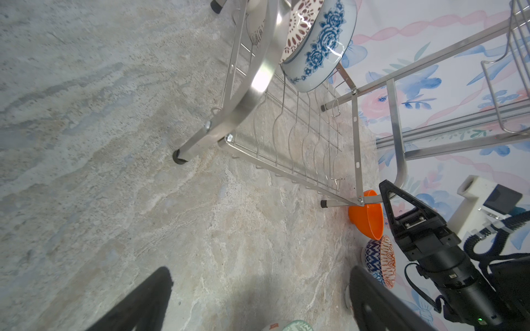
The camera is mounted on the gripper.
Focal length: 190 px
Q: The blue floral bowl near 308,67: does the gripper go up or down in its camera picture to point straight at it?
A: Up.
Q: Ignoring left-right and up-down, how far ahead of the fingers along the gripper's axis is the blue floral bowl near 308,67?
A: Approx. 8.0 inches.
Q: Depth estimate for the plain orange bowl near 367,215, please.
A: Approx. 16.5 inches.
